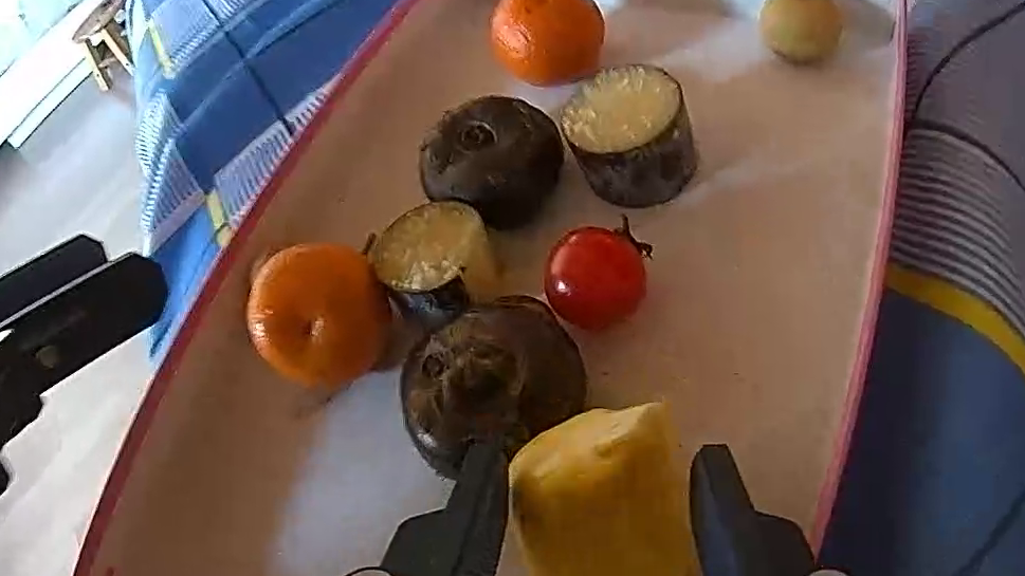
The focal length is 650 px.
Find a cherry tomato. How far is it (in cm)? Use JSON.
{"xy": [597, 279], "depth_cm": 16.1}
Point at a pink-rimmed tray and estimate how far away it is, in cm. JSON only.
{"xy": [767, 327], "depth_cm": 16.6}
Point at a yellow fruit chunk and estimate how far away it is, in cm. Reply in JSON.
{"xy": [602, 514], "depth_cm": 11.1}
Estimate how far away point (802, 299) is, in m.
0.167
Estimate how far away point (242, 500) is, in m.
0.173
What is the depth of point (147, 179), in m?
0.293
